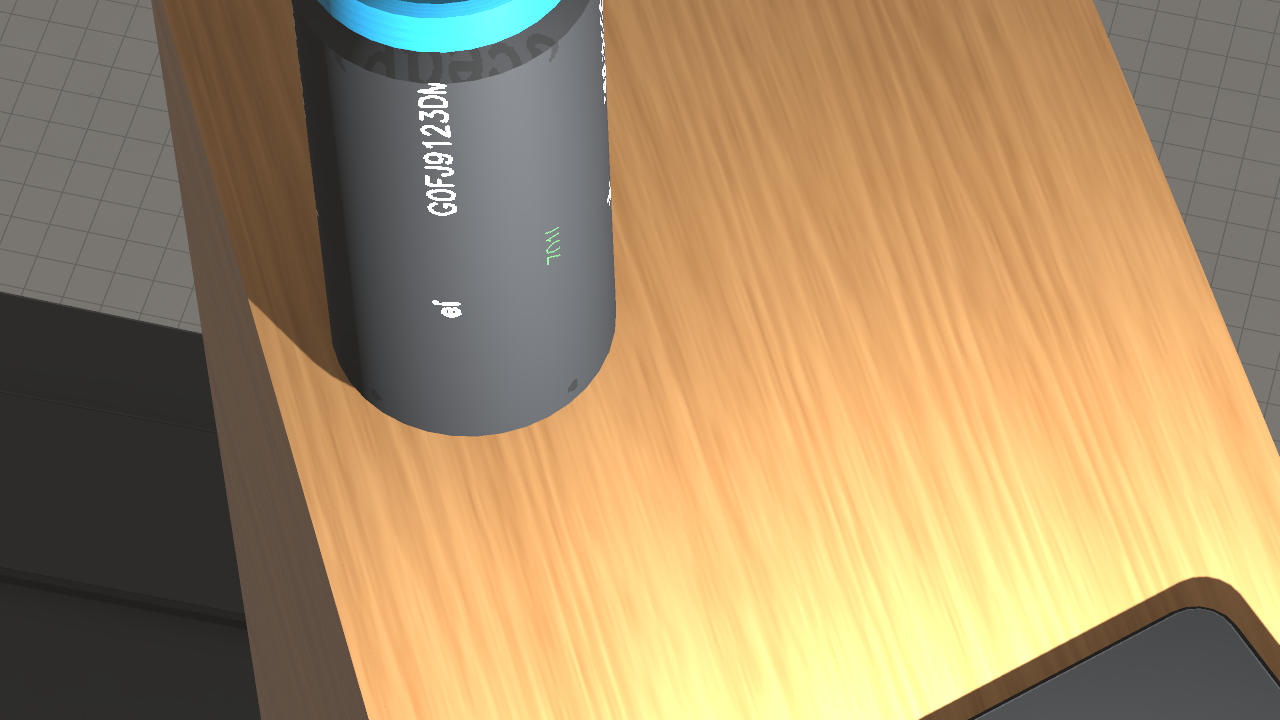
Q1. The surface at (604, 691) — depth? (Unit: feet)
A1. About 3.9 ft

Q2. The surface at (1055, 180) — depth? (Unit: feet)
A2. About 4.1 ft

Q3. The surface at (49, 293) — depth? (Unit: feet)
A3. About 8.8 ft

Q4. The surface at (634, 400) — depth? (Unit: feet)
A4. About 4.0 ft

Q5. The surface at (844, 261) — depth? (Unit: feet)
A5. About 4.1 ft

